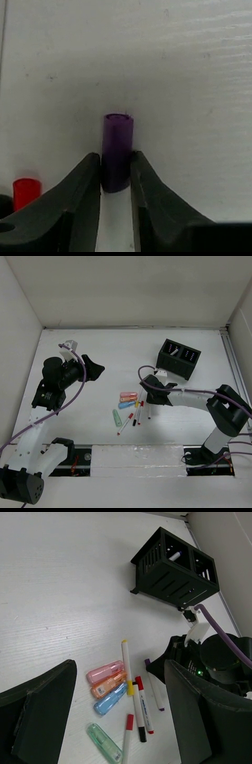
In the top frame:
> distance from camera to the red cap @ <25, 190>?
6 in.
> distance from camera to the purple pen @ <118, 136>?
5 in.
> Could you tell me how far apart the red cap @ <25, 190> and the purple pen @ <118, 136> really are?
2 in.
